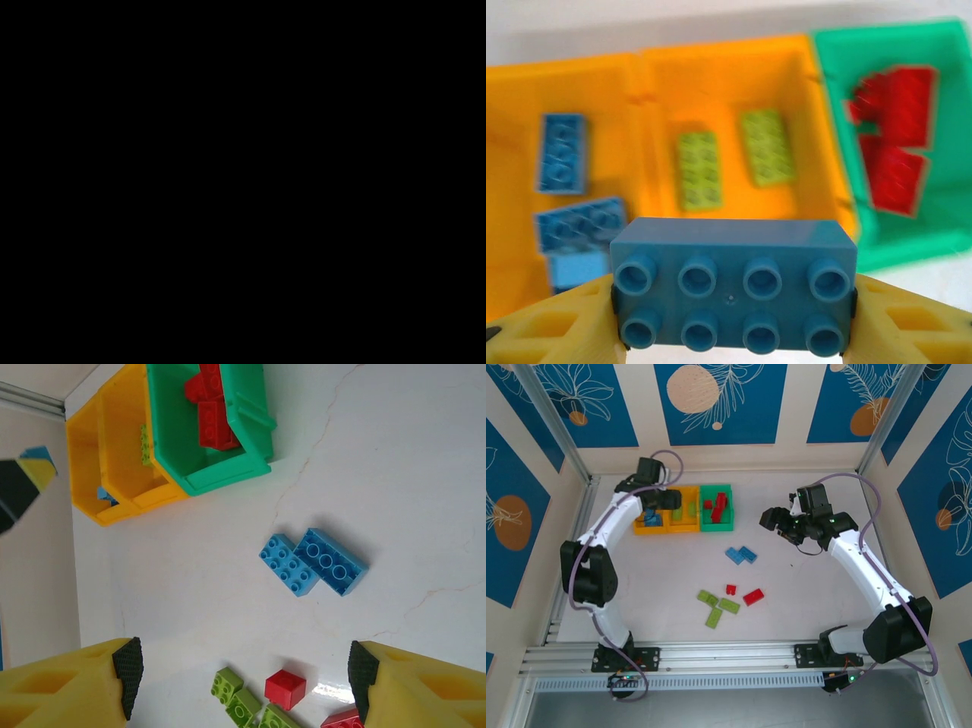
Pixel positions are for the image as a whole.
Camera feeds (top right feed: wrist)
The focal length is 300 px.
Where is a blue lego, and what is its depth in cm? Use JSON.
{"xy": [733, 292], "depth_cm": 7.7}
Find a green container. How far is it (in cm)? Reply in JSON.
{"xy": [941, 212], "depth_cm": 25.5}
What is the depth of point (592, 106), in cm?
23.4
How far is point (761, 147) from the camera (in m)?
0.247
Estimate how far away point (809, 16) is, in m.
0.300
